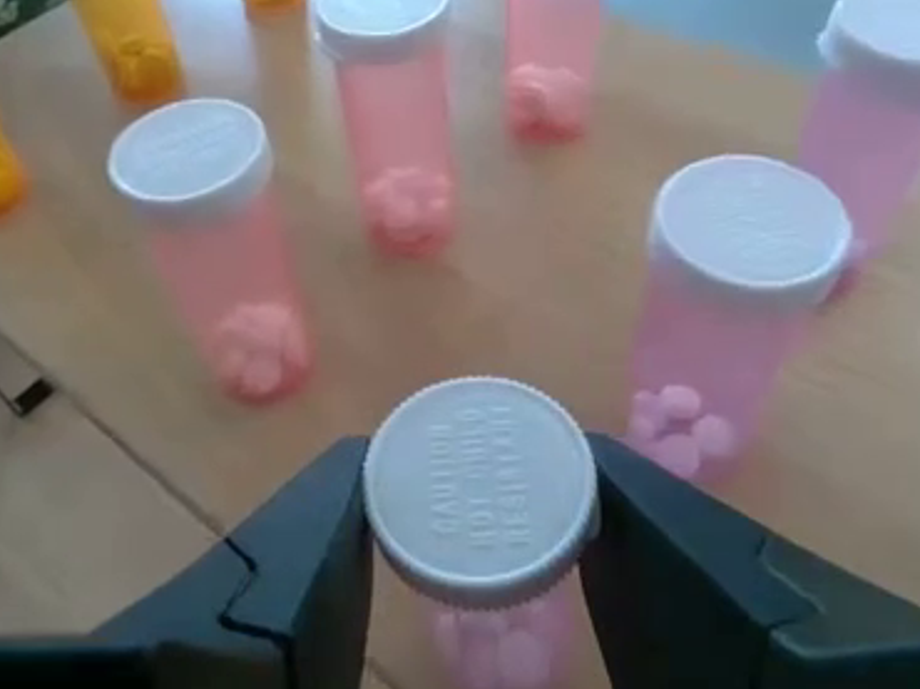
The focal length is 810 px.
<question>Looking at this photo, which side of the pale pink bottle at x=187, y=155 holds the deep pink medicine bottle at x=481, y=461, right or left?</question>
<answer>right</answer>
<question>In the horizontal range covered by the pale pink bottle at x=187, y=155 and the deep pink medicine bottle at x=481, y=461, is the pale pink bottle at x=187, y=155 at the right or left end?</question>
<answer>left</answer>
